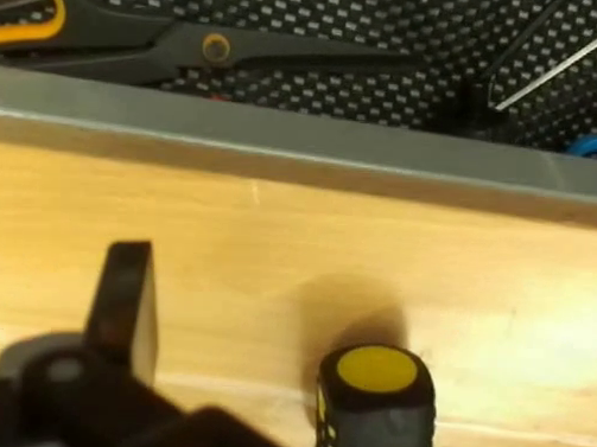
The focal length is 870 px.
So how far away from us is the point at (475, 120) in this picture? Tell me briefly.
Depth: 0.34 m.
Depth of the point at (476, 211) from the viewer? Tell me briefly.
0.23 m or so.
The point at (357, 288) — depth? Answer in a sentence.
It's about 0.24 m away.
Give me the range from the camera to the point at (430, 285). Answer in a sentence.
The depth is 0.24 m.
